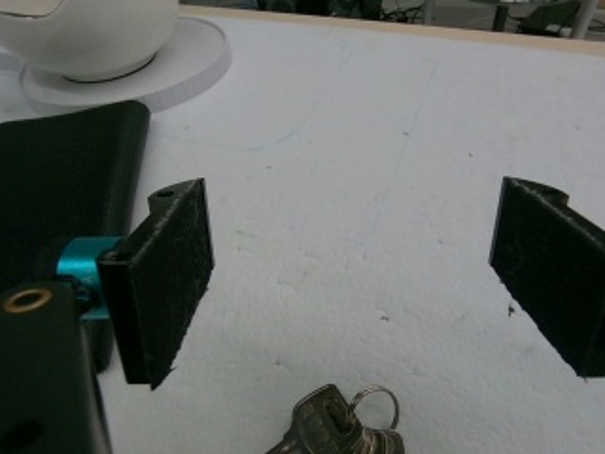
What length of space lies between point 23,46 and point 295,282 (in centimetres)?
24.9

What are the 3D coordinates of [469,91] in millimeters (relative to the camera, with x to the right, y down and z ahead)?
(119, -96, 286)

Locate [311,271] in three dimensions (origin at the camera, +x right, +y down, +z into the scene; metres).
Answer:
(0.004, 0.021, 0.190)

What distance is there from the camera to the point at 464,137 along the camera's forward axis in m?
0.251

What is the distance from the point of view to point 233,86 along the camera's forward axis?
12.63 inches

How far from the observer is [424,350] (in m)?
0.159

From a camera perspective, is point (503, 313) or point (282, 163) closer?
point (503, 313)

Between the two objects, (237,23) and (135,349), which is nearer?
(135,349)

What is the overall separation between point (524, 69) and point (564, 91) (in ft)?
0.126

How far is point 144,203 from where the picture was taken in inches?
9.19

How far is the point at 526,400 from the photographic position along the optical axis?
0.142 meters

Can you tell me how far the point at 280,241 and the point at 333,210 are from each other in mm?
33

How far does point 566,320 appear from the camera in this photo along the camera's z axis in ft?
0.268

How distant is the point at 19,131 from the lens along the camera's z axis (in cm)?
26.3

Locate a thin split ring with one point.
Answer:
[377, 403]

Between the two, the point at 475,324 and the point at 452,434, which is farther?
the point at 475,324

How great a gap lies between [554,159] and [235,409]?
214 mm

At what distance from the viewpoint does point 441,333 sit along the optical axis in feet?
0.534
